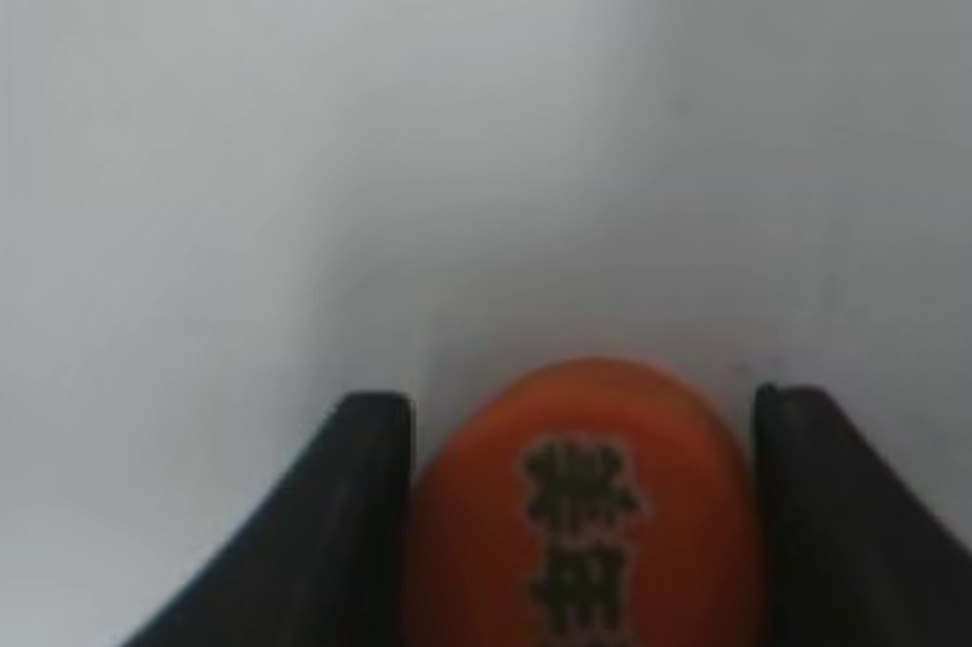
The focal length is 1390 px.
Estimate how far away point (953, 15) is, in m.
0.10
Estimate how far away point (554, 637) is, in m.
0.09
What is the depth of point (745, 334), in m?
0.11
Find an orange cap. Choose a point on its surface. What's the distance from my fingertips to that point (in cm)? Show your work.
Where the fingertips would meet: pixel (588, 506), depth: about 12.1 cm
Orange cap: pixel (585, 528), depth: about 9.0 cm
Forward = object depth - fingertip depth = 9.0 - 12.1 = -3.1 cm
Right of the fingertips: about 0.0 cm
Down from the fingertips: about -0.5 cm
Straight-line distance = sqrt(forward^2 + right^2 + down^2) = sqrt((-3.1)^2 + 0.0^2 + (-0.5)^2) = 3.1 cm
